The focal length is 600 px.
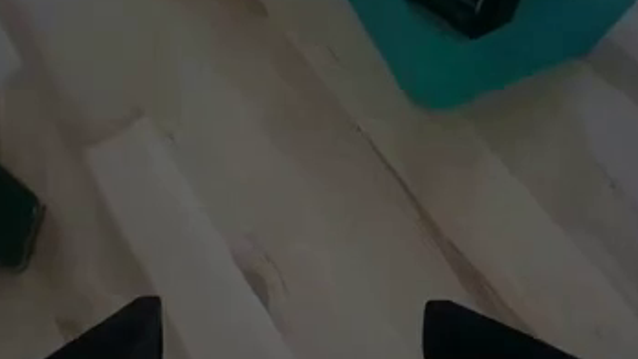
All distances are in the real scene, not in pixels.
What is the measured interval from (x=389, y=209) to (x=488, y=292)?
6.0 centimetres

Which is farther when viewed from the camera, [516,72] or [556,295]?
[516,72]

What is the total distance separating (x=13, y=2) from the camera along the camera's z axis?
0.367m

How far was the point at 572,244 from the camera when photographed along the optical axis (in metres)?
0.295

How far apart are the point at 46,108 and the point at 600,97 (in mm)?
301

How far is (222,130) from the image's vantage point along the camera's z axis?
12.78 inches

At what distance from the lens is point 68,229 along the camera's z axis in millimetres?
303

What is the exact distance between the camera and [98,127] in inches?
12.90

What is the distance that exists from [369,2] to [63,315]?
226 millimetres

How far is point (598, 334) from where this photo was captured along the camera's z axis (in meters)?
0.277

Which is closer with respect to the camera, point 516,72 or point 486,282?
point 486,282

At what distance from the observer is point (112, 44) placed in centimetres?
35.0

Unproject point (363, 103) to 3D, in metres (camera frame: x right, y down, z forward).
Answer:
(0.023, -0.040, 0.329)

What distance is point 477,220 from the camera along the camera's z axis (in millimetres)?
300

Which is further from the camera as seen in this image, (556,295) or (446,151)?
(446,151)

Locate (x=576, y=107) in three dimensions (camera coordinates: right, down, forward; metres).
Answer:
(0.130, -0.036, 0.325)

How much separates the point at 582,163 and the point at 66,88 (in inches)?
11.10

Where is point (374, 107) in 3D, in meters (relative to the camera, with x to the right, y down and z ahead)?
(0.028, -0.038, 0.328)

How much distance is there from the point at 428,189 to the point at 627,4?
0.407ft

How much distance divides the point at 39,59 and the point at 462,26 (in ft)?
0.803

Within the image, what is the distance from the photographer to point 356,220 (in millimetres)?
301
